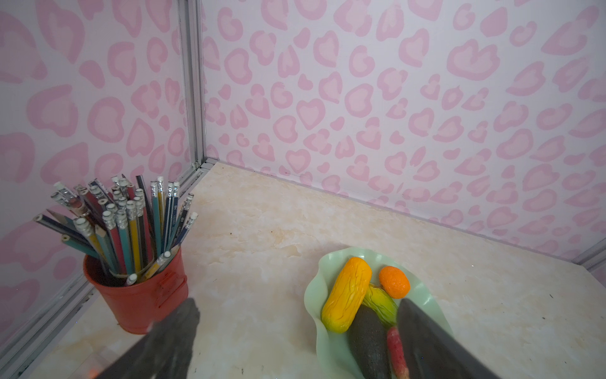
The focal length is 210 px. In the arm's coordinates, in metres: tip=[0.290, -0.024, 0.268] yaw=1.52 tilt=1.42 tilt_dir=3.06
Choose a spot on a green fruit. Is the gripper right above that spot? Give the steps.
Green fruit: pixel (367, 336)
Going straight down, the gripper lands: below the picture
Gap right in the picture ≈ 0.154 m
Gap up in the picture ≈ 0.082 m
Picture right, in the arm's axes = (cos(yaw), sin(yaw)) = (cos(1.52), sin(1.52)) = (0.051, 0.999)
Picture up, in the arm's axes = (-sin(yaw), cos(yaw)) = (-0.999, 0.051)
Move = gap right * picture right + gap up * picture up = 0.154 * (0.051, 0.999) + 0.082 * (-0.999, 0.051) = (-0.074, 0.158) m
Goal = tip + move = (0.290, -0.024) + (-0.074, 0.158) = (0.216, 0.134) m
Length of the move = sqrt((-0.074)^2 + 0.158^2) = 0.174 m
Lined up (within 0.02 m)? 0.174 >= 0.02, so no
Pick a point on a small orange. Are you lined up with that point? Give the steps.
Small orange: pixel (392, 278)
Going straight down, the gripper lands: below the picture
Gap right in the picture ≈ 0.210 m
Gap up in the picture ≈ 0.157 m
Picture right, in the arm's axes = (cos(yaw), sin(yaw)) = (cos(1.52), sin(1.52)) = (0.051, 0.999)
Picture up, in the arm's axes = (-sin(yaw), cos(yaw)) = (-0.999, 0.051)
Move = gap right * picture right + gap up * picture up = 0.210 * (0.051, 0.999) + 0.157 * (-0.999, 0.051) = (-0.146, 0.218) m
Goal = tip + move = (0.290, -0.024) + (-0.146, 0.218) = (0.144, 0.194) m
Length of the move = sqrt((-0.146)^2 + 0.218^2) = 0.262 m
Lined up (within 0.02 m)? 0.262 >= 0.02, so no
